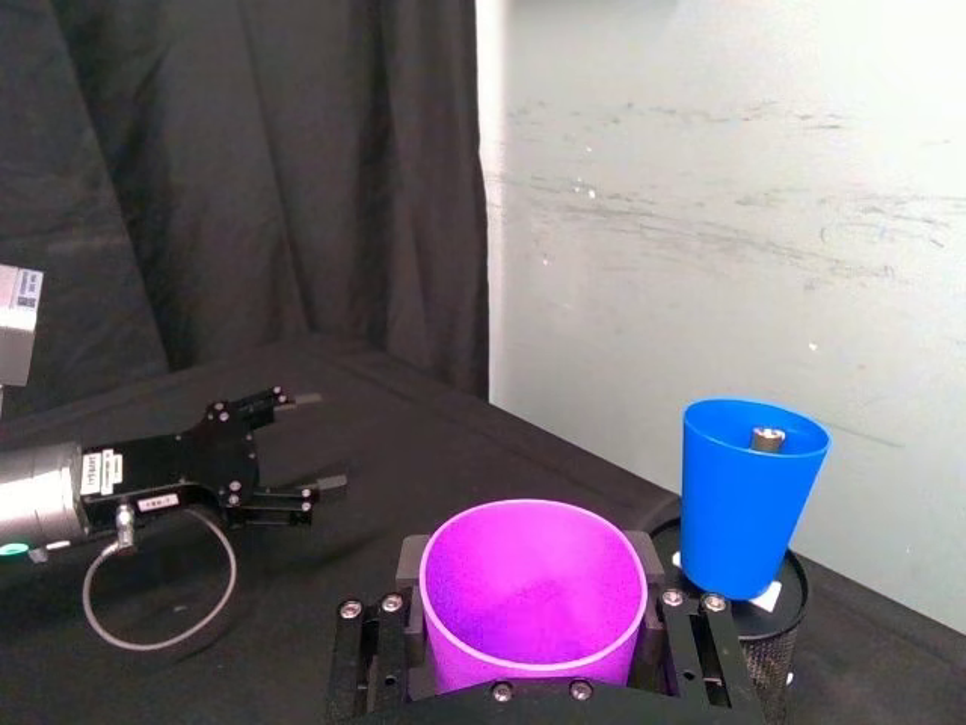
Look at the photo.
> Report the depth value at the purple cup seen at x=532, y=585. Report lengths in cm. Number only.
16.5
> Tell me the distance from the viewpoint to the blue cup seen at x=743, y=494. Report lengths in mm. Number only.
256
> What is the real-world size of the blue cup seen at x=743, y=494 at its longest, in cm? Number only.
9.7
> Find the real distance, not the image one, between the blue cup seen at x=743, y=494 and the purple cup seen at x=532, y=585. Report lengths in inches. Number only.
5.3
